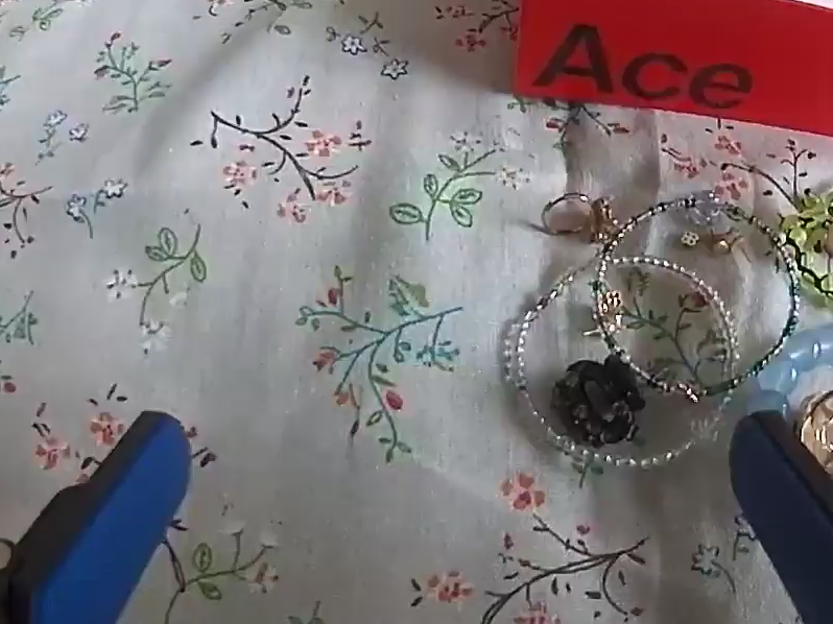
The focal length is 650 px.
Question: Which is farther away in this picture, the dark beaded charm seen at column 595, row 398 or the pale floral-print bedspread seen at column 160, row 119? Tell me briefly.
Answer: The more distant is the pale floral-print bedspread.

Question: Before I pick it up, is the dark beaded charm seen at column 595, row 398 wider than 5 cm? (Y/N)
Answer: N.

